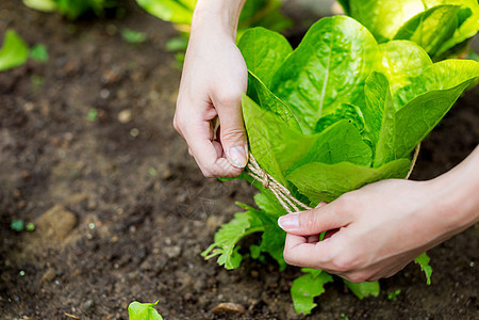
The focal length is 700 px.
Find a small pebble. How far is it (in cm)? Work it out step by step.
Pixel: (229, 308)
Opposite edges: (211, 309), (244, 308)
Size in pixels = √((244 - 211)² + (309 - 308)²) = 33 px
Actual size ≈ 3.0 cm
Depth = focal length · actual size / size in pixels = 700 · 3.0 / 33 = 63.6 cm
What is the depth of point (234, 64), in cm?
54.6
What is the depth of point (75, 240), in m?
0.720
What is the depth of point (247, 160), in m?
0.549
